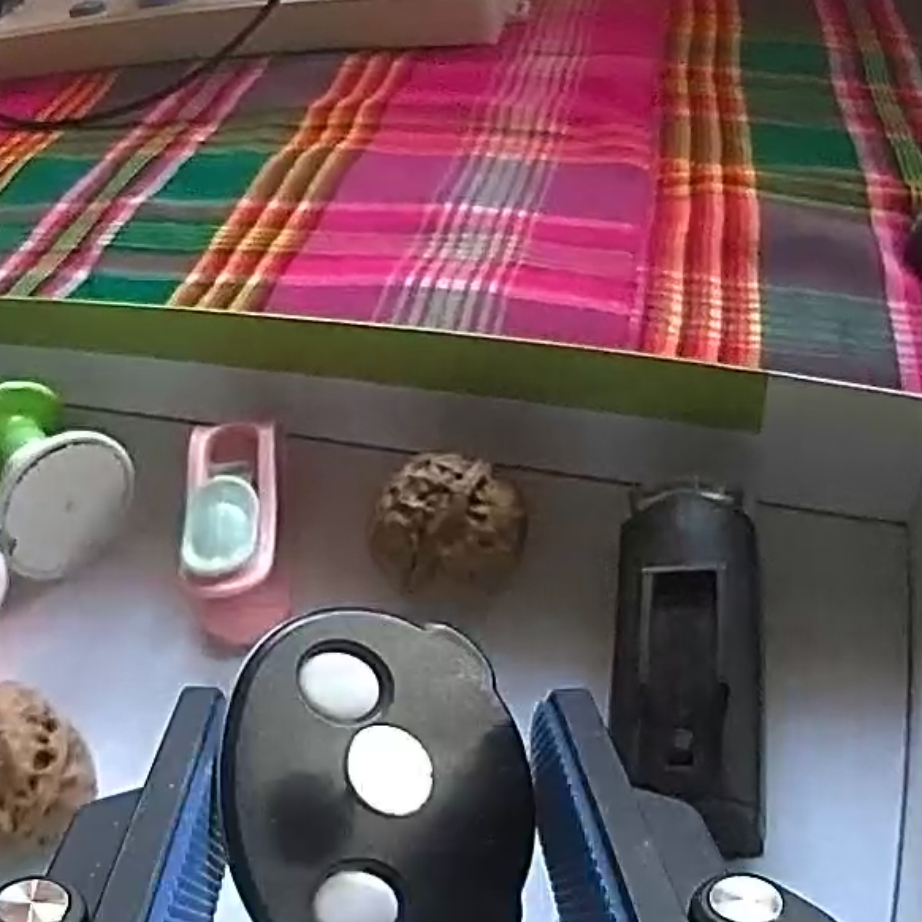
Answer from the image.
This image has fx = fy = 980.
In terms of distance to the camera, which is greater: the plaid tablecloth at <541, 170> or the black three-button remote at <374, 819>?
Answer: the plaid tablecloth
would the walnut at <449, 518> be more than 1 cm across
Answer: yes
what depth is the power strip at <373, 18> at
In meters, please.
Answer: 0.369 m
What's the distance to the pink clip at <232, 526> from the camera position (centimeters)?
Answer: 17.9 cm
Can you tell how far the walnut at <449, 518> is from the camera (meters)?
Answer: 0.172 m
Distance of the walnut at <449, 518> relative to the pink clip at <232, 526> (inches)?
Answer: 1.6 in
